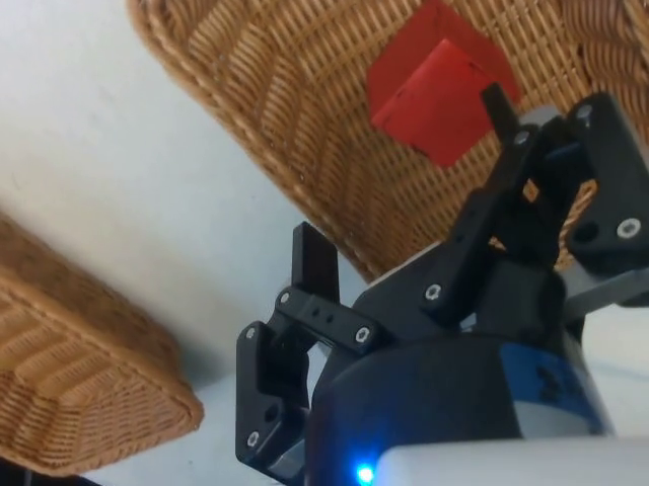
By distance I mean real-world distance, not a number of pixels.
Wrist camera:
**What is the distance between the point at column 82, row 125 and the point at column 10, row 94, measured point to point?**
41 mm

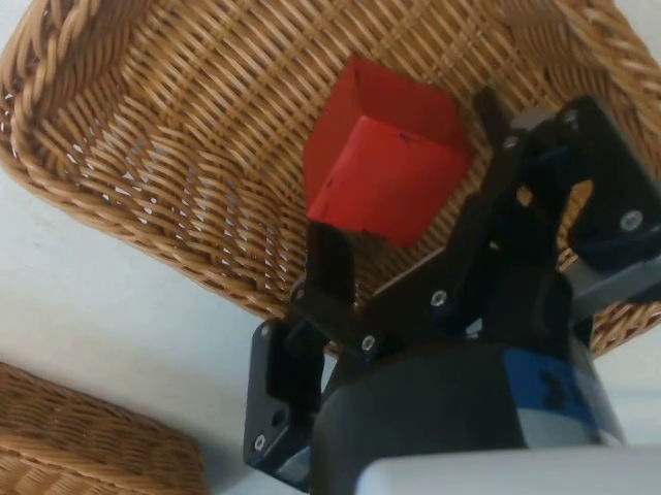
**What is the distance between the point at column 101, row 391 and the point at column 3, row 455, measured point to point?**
84 mm

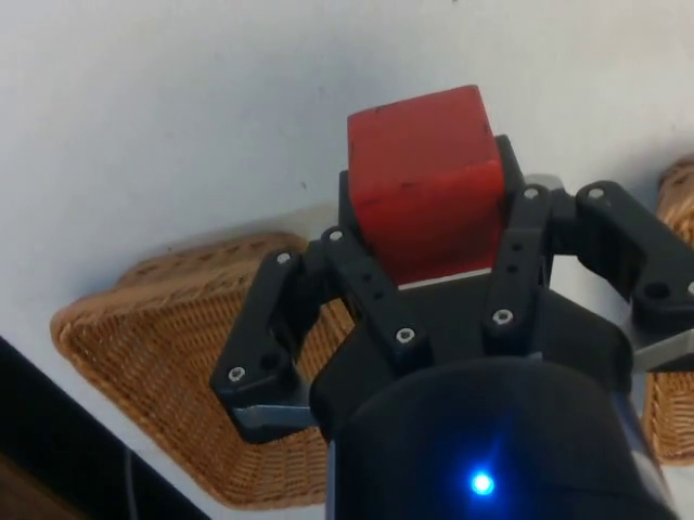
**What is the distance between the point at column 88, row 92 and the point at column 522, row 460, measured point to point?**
351 mm

